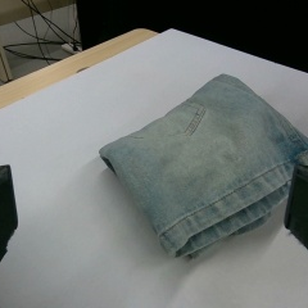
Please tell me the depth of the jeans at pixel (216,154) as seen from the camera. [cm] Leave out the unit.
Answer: 27
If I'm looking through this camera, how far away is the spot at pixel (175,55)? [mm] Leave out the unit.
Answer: 591
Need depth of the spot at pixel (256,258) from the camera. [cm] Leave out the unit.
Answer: 28
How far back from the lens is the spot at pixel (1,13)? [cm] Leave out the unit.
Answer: 152
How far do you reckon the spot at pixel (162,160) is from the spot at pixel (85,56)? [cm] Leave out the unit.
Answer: 43
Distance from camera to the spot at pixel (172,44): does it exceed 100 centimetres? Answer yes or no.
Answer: no
